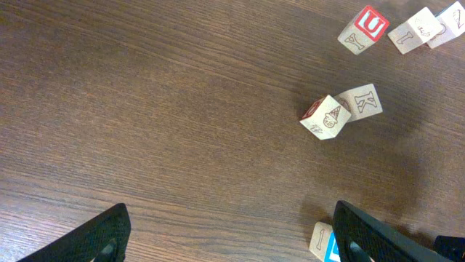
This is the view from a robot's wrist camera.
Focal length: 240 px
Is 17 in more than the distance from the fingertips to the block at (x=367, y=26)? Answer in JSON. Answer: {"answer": true}
